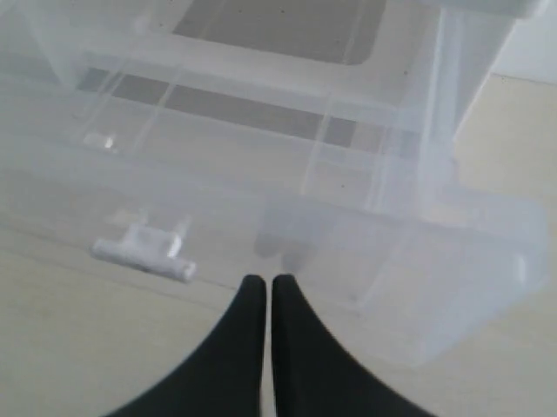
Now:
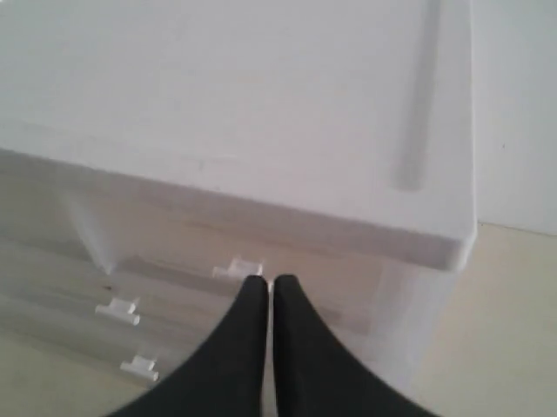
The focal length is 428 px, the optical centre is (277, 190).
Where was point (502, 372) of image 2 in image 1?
[519, 221]
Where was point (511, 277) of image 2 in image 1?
[535, 129]
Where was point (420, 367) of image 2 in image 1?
[432, 217]
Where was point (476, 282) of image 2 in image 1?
[497, 135]
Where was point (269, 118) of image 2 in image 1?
out of view
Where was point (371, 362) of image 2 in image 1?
[392, 185]
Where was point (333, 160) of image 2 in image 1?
out of view
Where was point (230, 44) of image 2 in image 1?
out of view
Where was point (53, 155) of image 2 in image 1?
out of view
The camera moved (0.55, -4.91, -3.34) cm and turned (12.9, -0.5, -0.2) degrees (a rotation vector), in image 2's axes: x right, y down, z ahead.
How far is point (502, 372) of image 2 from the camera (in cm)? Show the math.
Same point in image 1: (519, 221)
Lens distortion: small
With the camera's turn undone = (519, 221) rotated by (-12.9, 0.5, 0.2) degrees = (534, 323)
Parallax in y = 323 - 372 = -49 px
Pixels from centre = 323 - 190 = 133 px
Depth = (focal length · move down - pixels from centre · move ahead) / parallax = (428 · (-4.91) - 133 · (-3.34)) / (-49) = (-2101.48 - (-444.22)) / (-49) = -1657.26 / (-49) = 33.8 cm
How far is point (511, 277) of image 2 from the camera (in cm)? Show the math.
Same point in image 1: (535, 129)
Lens distortion: small
With the camera's turn undone = (535, 129) rotated by (-12.9, 0.5, 0.2) degrees = (539, 227)
Parallax in y = 227 - 277 = -50 px
Pixels from centre = 227 - 190 = 37 px
Depth = (focal length · move down - pixels from centre · move ahead) / parallax = (428 · (-4.91) - 37 · (-3.34)) / (-50) = (-2101.48 - (-123.58)) / (-50) = -1977.9 / (-50) = 39.6 cm
